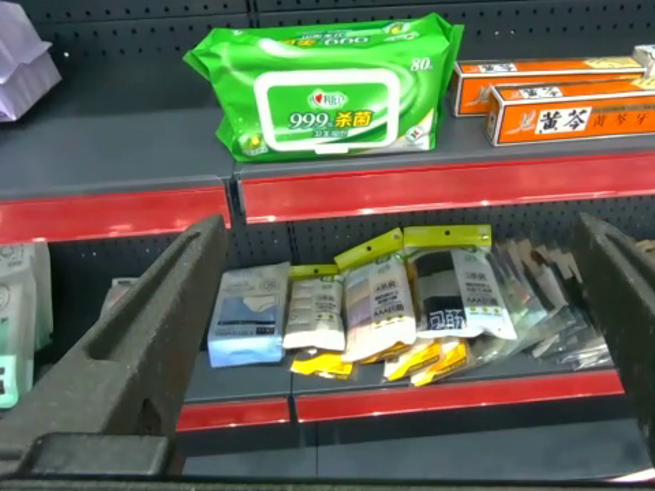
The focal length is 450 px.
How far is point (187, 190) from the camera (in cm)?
39.8
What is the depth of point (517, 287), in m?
0.763
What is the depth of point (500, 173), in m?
0.404
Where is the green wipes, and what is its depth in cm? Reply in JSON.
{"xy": [322, 86], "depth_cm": 34.8}
